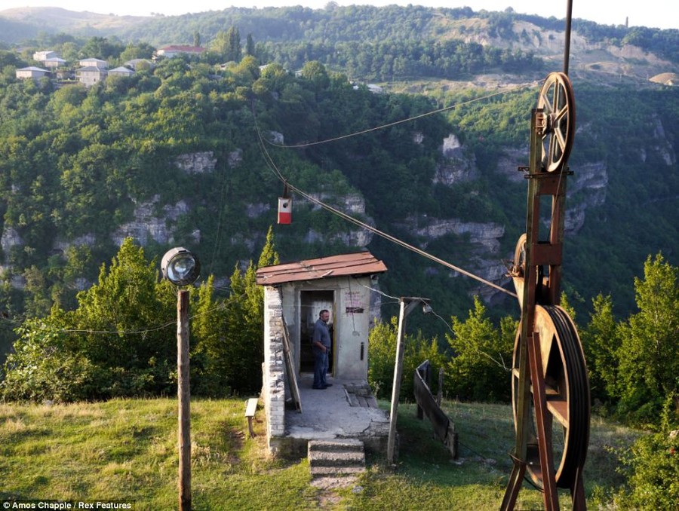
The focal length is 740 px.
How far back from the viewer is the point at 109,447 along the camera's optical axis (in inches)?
449

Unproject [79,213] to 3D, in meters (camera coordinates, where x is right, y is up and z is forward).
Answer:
(-22.14, 3.57, 63.22)

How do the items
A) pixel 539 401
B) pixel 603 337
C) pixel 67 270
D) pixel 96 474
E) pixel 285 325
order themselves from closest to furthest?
pixel 539 401 < pixel 96 474 < pixel 285 325 < pixel 603 337 < pixel 67 270

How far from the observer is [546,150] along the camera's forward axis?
8.86 meters

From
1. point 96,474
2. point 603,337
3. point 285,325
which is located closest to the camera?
point 96,474

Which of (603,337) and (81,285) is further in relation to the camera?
(81,285)

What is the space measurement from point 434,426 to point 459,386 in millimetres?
10792

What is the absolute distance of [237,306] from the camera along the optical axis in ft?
69.6

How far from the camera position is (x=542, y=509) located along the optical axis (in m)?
9.90

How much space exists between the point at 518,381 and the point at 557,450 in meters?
6.27

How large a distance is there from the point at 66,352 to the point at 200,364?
3.20m

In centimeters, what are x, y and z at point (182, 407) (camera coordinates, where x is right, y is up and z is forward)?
(-191, -186, 908)

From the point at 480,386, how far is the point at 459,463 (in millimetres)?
11737

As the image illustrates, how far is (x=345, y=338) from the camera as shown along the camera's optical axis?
13641 mm

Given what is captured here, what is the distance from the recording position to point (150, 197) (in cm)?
6531

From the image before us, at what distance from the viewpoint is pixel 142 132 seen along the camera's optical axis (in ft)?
239

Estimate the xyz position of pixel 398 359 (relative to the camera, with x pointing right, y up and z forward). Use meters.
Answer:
(0.90, -1.57, 11.23)

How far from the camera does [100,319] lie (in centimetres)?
1877

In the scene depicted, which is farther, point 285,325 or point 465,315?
point 465,315

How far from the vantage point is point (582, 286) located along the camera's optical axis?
78.2 metres

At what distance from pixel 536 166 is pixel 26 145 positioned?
6897 cm

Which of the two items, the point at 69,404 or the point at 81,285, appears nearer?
the point at 69,404

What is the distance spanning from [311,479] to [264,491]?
0.72m
